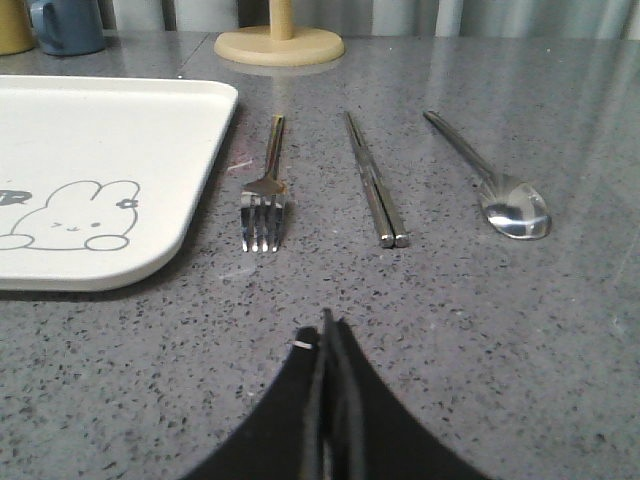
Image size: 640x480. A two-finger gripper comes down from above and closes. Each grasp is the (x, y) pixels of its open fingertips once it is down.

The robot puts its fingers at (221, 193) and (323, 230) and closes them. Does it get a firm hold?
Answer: Yes

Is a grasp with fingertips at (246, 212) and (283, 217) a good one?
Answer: No

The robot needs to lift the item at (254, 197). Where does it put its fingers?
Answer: [[223, 214], [306, 215]]

